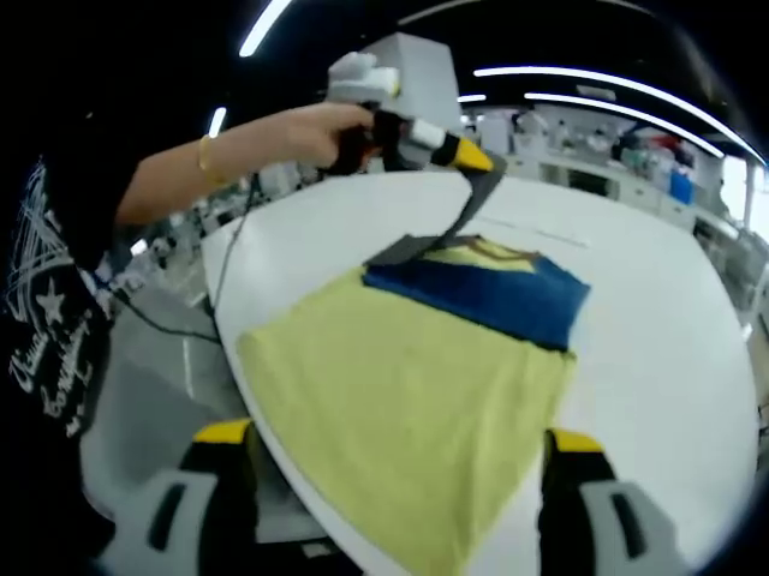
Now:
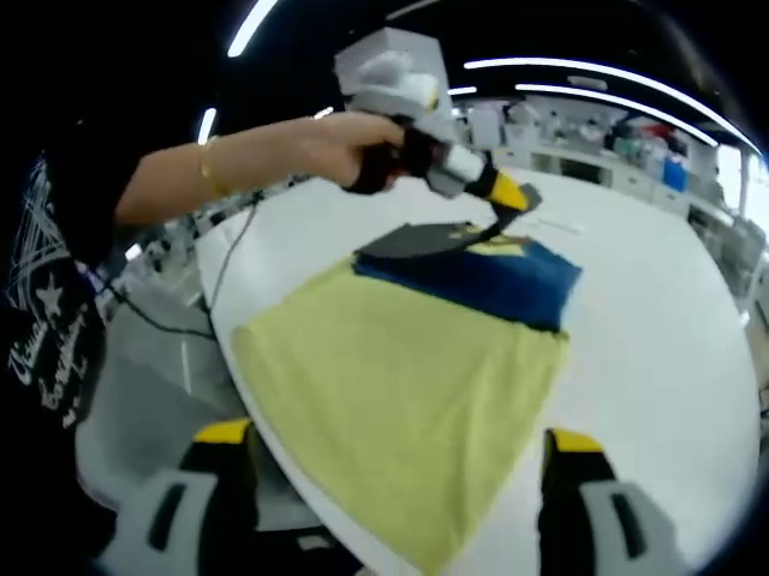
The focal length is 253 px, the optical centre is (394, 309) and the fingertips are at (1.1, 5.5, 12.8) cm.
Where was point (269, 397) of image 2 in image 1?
[274, 404]
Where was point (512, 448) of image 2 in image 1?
[518, 467]
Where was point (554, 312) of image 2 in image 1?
[562, 331]
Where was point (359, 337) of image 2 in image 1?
[367, 350]
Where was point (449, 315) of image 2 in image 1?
[458, 330]
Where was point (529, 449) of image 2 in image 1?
[533, 467]
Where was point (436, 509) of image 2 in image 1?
[440, 522]
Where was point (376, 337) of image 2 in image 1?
[384, 351]
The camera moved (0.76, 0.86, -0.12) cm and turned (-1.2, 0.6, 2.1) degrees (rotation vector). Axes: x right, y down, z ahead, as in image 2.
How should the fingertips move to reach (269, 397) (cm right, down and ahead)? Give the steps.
Match in image 1: (274, 404)
Lens distortion: too large to triangulate
Estimated depth ≈ 22.7 cm
Right of the camera ≈ -12.8 cm
Down from the camera ≈ 9.2 cm
From the fingertips = (right, down, depth) - fingertips = (-12.8, 9.2, 22.7) - (1.1, 5.5, 12.8) = (-13.9, 3.7, 9.9) cm
Would the fingertips close on that exact spot? no
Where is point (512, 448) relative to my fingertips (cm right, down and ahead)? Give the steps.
Match in image 1: (518, 467)
Lens distortion: too large to triangulate
Estimated depth ≈ 15.0 cm
Right of the camera ≈ 8.6 cm
Down from the camera ≈ 10.2 cm
From the fingertips = (right, down, depth) - fingertips = (8.6, 10.2, 15.0) - (1.1, 5.5, 12.8) = (7.5, 4.7, 2.2) cm
Would the fingertips close on that exact spot? no
